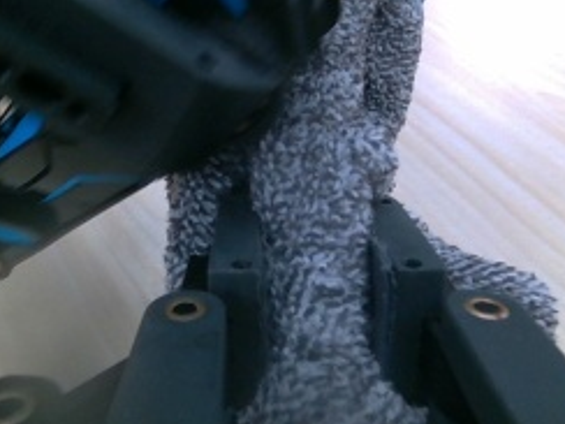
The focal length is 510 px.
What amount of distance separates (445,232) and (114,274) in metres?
0.14

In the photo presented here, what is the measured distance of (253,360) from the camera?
0.07 metres

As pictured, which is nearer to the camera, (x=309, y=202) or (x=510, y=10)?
(x=309, y=202)

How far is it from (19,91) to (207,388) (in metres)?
0.05

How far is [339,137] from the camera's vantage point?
0.09 meters

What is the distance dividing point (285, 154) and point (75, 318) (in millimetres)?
148

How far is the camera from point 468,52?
0.27 meters

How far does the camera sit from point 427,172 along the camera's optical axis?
230mm

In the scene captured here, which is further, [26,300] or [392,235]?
[26,300]

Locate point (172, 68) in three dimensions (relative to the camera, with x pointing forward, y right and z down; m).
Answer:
(0.064, -0.014, -0.019)

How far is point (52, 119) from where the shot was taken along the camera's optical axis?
69 mm

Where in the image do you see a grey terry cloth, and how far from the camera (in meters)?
[327,269], 0.084 meters

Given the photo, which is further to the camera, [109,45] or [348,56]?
[348,56]

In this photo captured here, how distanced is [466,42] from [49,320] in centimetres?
25.0

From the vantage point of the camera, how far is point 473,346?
0.206ft

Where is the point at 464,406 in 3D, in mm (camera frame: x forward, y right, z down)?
(63, 22, 24)

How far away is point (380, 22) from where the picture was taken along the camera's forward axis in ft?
0.36

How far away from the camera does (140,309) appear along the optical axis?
20.2cm
